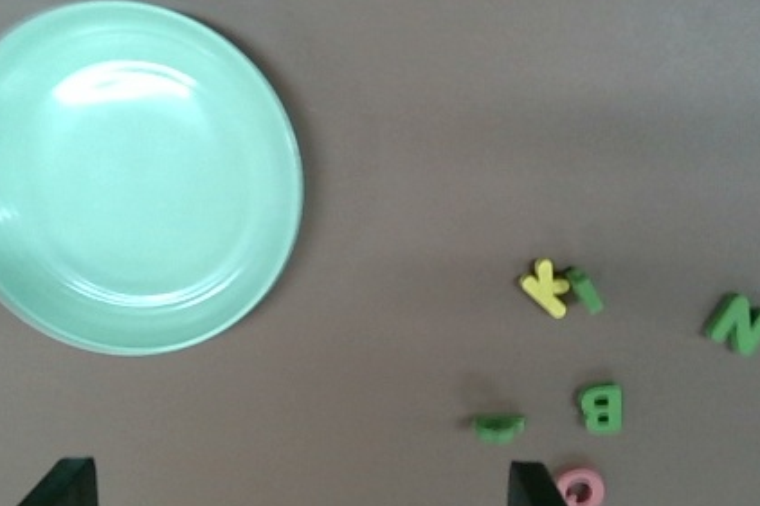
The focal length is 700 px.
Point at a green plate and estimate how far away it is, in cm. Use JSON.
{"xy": [121, 182], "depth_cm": 40.7}
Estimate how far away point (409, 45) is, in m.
0.39
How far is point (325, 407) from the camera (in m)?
0.45
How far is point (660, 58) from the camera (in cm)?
39.4
